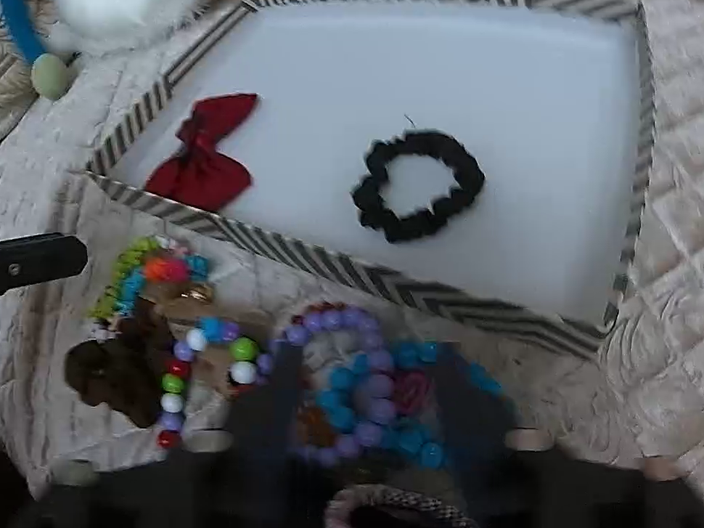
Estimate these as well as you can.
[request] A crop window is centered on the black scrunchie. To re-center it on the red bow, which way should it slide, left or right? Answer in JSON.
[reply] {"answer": "left"}
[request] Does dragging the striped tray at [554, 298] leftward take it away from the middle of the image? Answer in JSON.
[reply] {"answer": "no"}
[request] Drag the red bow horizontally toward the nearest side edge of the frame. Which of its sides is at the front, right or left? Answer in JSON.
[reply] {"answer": "left"}
